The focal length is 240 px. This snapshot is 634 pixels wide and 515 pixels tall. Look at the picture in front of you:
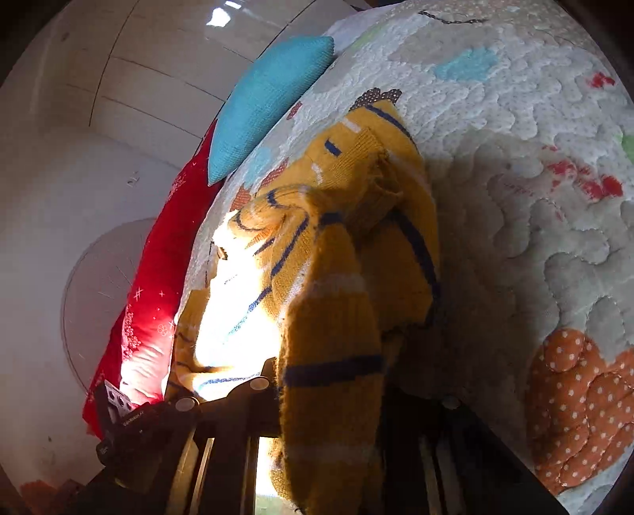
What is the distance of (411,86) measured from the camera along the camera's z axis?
0.148 metres

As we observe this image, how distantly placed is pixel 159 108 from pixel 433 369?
2.506 metres

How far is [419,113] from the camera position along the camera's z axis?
13.4cm

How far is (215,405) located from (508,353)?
104mm

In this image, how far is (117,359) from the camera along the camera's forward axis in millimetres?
724

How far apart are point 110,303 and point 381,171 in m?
1.679

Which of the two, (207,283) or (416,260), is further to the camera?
(207,283)

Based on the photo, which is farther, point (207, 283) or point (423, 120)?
point (207, 283)

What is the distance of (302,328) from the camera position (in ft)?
0.211

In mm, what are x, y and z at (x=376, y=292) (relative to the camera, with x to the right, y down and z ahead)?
(24, 8, 91)

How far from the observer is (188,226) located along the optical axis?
0.697 metres

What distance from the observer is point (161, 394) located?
51.0 centimetres

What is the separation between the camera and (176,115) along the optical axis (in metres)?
1.590

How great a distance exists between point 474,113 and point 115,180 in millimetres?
2410

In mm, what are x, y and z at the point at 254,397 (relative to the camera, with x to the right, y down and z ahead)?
(-21, 44, 76)

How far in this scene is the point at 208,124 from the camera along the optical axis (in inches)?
68.97

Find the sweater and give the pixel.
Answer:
(337, 277)
